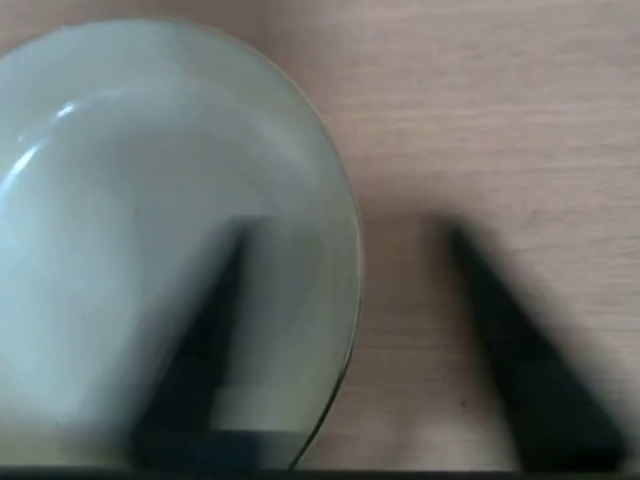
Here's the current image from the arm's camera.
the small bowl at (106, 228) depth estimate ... 15 cm
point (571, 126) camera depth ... 13 cm
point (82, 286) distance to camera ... 15 cm
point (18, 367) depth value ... 15 cm
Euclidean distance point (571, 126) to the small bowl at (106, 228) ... 16 cm
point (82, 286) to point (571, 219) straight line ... 16 cm
